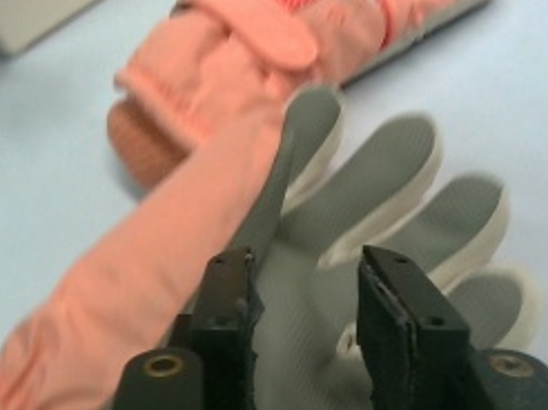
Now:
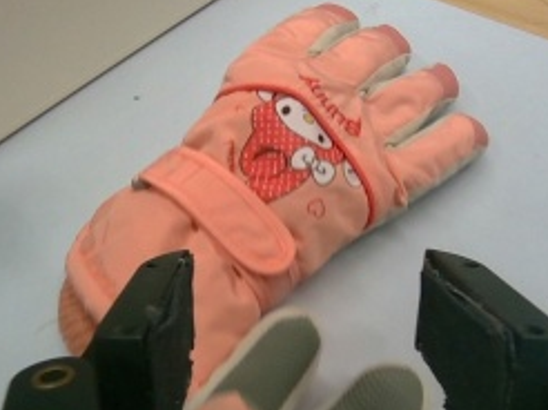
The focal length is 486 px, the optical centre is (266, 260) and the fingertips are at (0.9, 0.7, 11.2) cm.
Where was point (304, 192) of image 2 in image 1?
[325, 3]
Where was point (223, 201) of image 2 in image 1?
[254, 7]
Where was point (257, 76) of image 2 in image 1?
out of view
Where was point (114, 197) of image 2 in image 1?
[158, 24]
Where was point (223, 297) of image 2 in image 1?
[253, 87]
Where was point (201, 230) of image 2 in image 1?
[233, 34]
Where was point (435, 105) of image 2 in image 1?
out of view
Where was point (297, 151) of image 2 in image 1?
out of view
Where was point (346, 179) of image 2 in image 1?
out of view
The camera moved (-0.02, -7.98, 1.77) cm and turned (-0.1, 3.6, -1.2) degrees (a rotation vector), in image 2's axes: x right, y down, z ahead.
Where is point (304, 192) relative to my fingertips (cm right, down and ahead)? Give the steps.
In image 1: (325, 3)
Lens distortion: small
Corrected for the turn = (325, 3) rotated by (0.1, -3.6, 1.2) degrees = (300, 4)
Disparity in y = 4 − 192 = -188 px
Pixels from centre = 4 − 260 = -256 px
Depth = (focal length × move down − pixels from centre × move ahead) ÷ disparity = (486 × (-7.98) − (-256) × 1.77) ÷ (-188) = (-3878.28 − (-453.12)) ÷ (-188) = -3425.16 ÷ (-188) = 18.2 cm
Right of the camera = (x − centre x) × depth ÷ focal length = (304 − 266) × 18.2 ÷ 486 = 1.4 cm
Down from the camera = (y − centre y) × depth ÷ focal length = (192 − 260) × 18.2 ÷ 486 = -2.5 cm
Offset = (right, down, depth) − fingertips = (1.4, -2.5, 18.2) − (0.9, 0.7, 11.2) = (0.5, -3.2, 7.0) cm
Between the fingers? no
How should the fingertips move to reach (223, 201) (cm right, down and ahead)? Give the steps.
In image 1: (254, 7)
Lens distortion: small
Corrected for the turn = (254, 7) rotated by (0.1, -3.6, 1.2) degrees = (229, 5)
Disparity in y = 5 − 201 = -196 px
Pixels from centre = 5 − 260 = -255 px
Depth = (focal length × move down − pixels from centre × move ahead) ÷ disparity = (486 × (-7.98) − (-255) × 1.77) ÷ (-196) = (-3878.28 − (-451.35)) ÷ (-196) = -3426.93 ÷ (-196) = 17.5 cm
Right of the camera = (x − centre x) × depth ÷ focal length = (223 − 266) × 17.5 ÷ 486 = -1.5 cm
Down from the camera = (y − centre y) × depth ÷ focal length = (201 − 260) × 17.5 ÷ 486 = -2.1 cm
Offset = (right, down, depth) − fingertips = (-1.5, -2.1, 17.5) − (0.9, 0.7, 11.2) = (-2.4, -2.8, 6.3) cm
Between the fingers? no
